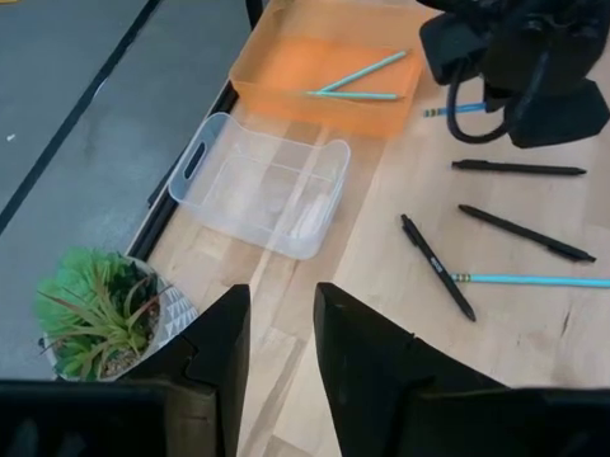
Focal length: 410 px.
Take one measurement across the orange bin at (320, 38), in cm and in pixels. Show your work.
Real size ≈ 26.1 cm
Edge pixels: (244, 47), (420, 75)
Size in the image = sqrt((420 - 244)^2 + (75 - 47)^2) = 178 px
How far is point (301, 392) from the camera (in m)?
0.45
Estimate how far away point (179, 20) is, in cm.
207.9
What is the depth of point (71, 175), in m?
1.79
